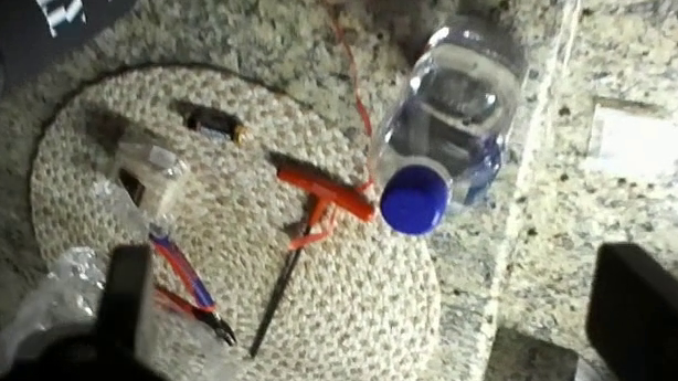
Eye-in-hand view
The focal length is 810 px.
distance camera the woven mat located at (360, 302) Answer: 663 millimeters
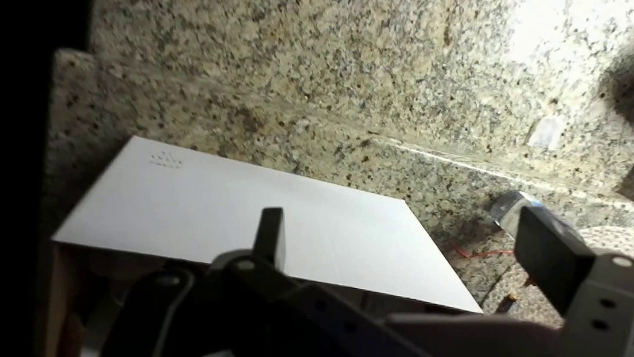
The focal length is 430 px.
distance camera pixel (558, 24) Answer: 693 millimeters
